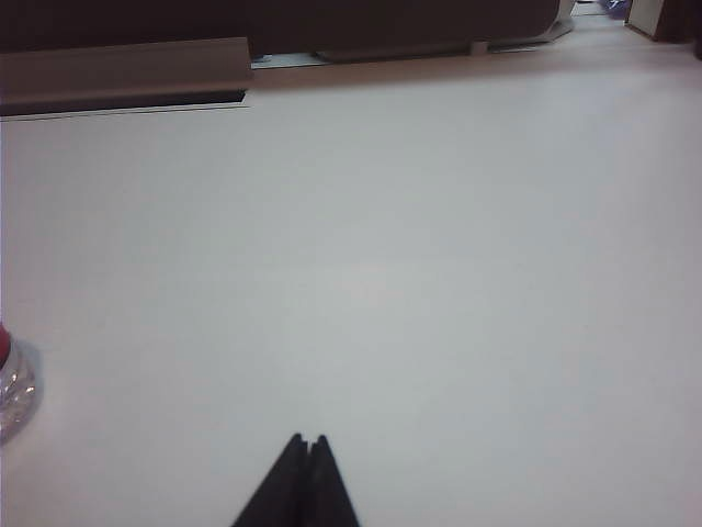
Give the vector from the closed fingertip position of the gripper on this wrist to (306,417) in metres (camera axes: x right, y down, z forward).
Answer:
(-0.016, 0.040, 0.151)

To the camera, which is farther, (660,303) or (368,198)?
(368,198)

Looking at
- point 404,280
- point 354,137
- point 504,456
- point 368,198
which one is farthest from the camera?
point 354,137

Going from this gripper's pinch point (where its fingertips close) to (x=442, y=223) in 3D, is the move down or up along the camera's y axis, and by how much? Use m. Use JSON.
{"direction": "up", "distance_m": 0.066}

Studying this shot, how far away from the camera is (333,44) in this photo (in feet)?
2.285

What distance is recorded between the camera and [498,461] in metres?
0.223

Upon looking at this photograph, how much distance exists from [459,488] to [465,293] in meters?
0.127

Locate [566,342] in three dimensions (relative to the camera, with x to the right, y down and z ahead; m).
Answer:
(0.116, 0.044, 0.277)

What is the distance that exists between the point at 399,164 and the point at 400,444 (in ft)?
0.950

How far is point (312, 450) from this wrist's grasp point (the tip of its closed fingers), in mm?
144

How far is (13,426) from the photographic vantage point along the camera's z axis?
0.828ft

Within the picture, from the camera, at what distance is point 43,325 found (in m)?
0.312

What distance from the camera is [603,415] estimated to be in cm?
23.9

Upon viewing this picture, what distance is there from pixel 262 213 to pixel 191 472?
0.737 feet

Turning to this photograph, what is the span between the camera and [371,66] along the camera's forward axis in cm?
71.3

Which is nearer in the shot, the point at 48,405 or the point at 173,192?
the point at 48,405

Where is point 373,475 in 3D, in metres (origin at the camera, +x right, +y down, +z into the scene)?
(0.007, 0.094, 0.221)

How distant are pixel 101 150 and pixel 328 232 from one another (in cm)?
30.2

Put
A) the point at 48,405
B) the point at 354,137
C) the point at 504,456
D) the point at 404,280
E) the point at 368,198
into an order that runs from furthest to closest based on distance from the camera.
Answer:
the point at 354,137, the point at 368,198, the point at 404,280, the point at 48,405, the point at 504,456

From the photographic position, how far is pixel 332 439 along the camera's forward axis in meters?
0.236

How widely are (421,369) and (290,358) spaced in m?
0.073

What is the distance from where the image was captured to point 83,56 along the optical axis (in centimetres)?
67.4

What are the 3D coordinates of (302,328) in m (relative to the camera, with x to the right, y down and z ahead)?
(-0.033, 0.040, 0.297)

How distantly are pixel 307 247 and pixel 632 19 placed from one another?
74.6 centimetres

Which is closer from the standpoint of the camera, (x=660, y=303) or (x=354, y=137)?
(x=660, y=303)

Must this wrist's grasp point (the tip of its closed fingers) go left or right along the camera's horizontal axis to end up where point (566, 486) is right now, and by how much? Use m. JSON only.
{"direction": "right", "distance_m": 0.097}

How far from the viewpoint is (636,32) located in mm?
779
